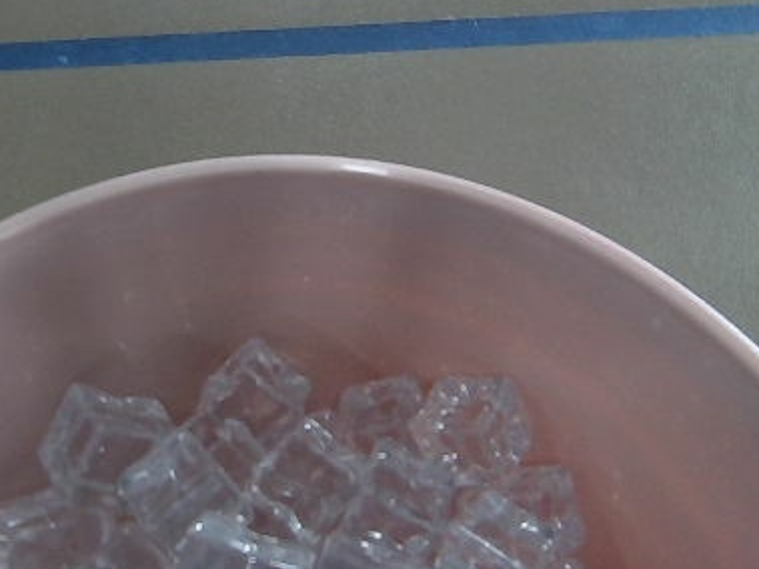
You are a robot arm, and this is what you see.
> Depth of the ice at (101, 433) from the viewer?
0.205 meters
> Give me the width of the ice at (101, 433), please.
0.022 meters
